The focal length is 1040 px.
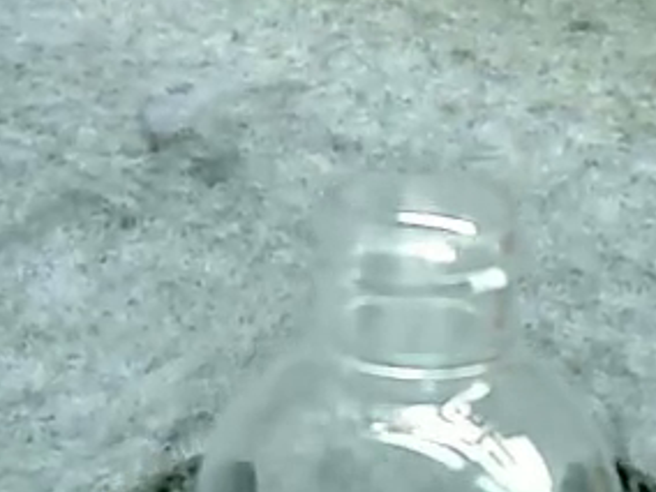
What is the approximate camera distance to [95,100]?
254 mm

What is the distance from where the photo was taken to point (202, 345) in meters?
0.213

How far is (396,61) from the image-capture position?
10.19 inches

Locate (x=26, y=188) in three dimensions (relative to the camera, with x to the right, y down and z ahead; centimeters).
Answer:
(-6.7, -1.3, 23.9)

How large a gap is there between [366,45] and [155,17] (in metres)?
0.054

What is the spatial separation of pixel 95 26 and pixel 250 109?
0.162 feet

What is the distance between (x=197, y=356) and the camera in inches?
8.31

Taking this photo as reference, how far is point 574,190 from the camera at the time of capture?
0.233 metres

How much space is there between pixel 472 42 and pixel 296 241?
7.5 cm

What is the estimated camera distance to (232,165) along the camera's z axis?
24.0cm

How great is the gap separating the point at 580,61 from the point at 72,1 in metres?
0.130

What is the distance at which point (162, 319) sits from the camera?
8.52 inches

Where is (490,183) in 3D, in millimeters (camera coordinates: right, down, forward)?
(37, -14, 235)

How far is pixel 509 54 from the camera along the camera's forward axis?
0.259 metres

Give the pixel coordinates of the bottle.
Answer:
(416, 303)
